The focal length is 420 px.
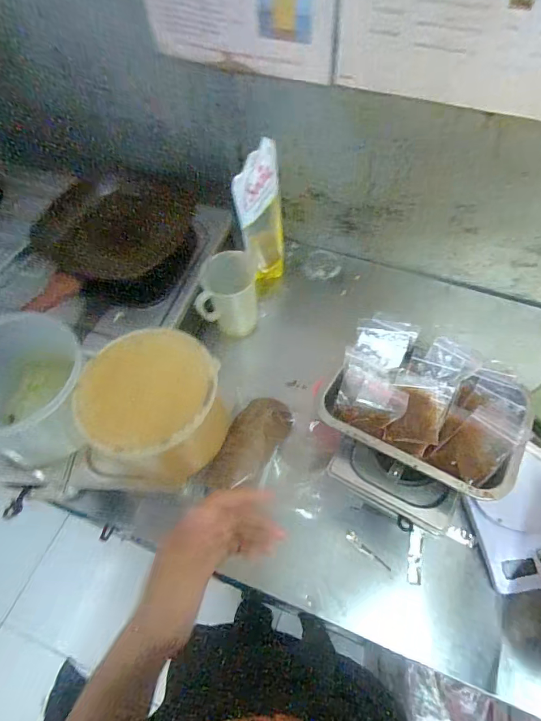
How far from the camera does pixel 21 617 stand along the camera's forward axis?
126.9cm

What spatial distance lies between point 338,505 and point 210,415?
0.770 ft

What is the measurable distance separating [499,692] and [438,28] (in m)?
0.835

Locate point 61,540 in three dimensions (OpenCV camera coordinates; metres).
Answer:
(-0.685, 0.594, 1.356)

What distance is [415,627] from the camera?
54.3 cm

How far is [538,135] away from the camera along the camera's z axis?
1.953ft

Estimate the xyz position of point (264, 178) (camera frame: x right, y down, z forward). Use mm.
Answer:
(-10, -299, 716)

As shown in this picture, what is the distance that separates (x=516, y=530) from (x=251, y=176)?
654mm

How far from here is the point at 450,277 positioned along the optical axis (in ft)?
2.722

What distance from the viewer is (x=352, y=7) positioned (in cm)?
56.1

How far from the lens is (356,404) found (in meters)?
0.577

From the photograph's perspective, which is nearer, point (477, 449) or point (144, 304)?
point (477, 449)

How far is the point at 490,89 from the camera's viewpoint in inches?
22.59

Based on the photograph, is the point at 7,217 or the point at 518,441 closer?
the point at 518,441

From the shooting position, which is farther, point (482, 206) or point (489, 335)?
point (489, 335)

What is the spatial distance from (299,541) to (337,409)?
0.202 meters

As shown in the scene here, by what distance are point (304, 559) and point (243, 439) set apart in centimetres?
19.6

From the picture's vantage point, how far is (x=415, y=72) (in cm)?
59.0

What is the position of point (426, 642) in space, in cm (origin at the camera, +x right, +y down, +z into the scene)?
(20.6, 37.2, 53.4)

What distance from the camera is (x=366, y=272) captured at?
88.9 centimetres

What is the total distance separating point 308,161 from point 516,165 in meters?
0.328

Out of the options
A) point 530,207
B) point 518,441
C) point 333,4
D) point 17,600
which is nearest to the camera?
point 518,441

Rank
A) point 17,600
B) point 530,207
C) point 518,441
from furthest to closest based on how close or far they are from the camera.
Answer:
point 17,600
point 530,207
point 518,441
